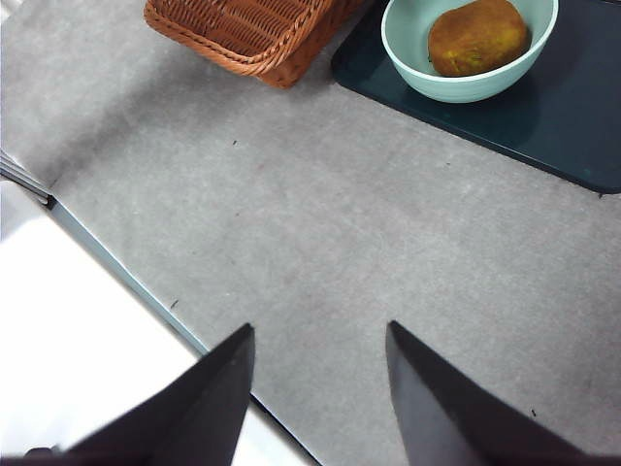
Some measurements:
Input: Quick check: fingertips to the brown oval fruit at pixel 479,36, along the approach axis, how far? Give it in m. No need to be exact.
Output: Close to 0.24 meters.
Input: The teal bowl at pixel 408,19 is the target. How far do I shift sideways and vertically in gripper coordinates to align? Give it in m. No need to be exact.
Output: The gripper should go 0.07 meters to the right and 0.10 meters up.
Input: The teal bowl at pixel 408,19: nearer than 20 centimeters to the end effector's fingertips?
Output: no
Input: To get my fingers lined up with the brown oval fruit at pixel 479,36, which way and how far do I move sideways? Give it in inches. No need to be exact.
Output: Looks like 5 inches to the right.
